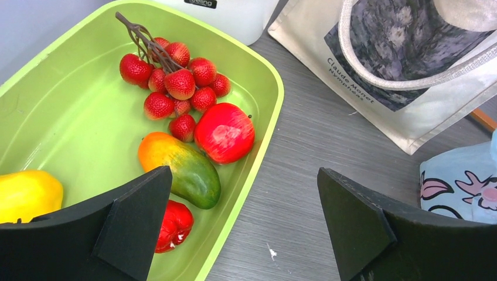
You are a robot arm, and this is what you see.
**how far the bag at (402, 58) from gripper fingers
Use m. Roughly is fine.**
0.28

